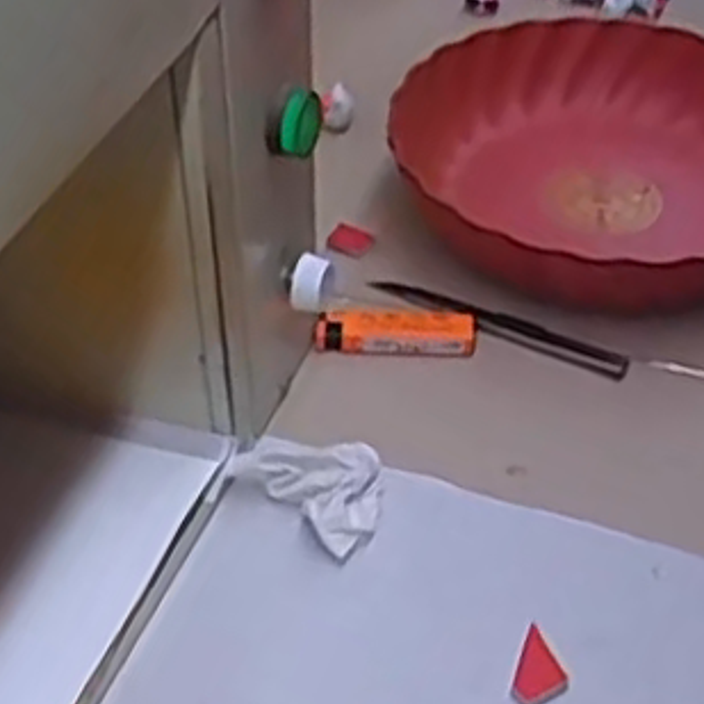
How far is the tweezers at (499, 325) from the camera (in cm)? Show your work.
Edge pixels: (379, 280), (627, 373)
Real span parallel to the image plane ≈ 13.7 cm
Span in pixels = √((627 − 379)² + (373 − 280)²) = 265 px
Focal length ≈ 1280 px
Depth = focal length × real span ÷ span in pixels = 1280 × 13.7 ÷ 265 = 66.2 cm
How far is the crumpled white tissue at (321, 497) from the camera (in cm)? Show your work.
Edge pixels: (260, 439), (375, 529)
Real span parallel to the image plane ≈ 6.7 cm
Span in pixels = √((375 − 260)² + (529 − 439)²) = 146 px
Depth = focal length × real span ÷ span in pixels = 1280 × 6.7 ÷ 146 = 58.7 cm
